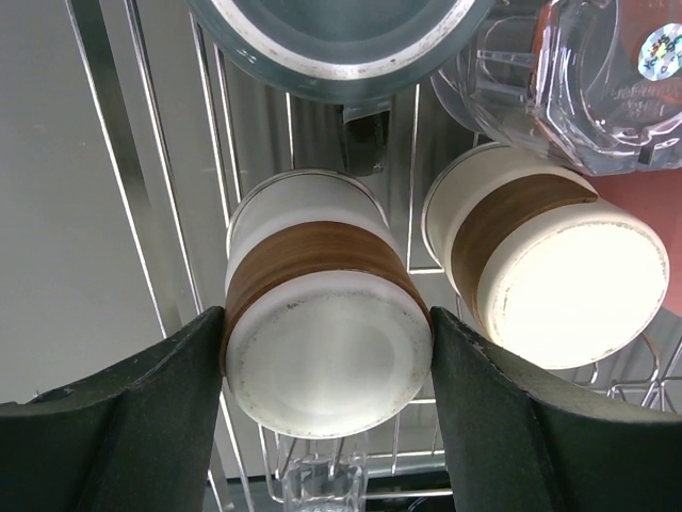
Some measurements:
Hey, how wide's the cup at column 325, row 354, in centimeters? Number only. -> 5.8
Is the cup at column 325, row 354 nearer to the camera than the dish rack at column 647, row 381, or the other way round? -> cup
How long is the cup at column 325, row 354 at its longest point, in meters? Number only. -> 0.103
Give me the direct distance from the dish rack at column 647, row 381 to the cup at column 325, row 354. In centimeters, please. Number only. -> 33.3
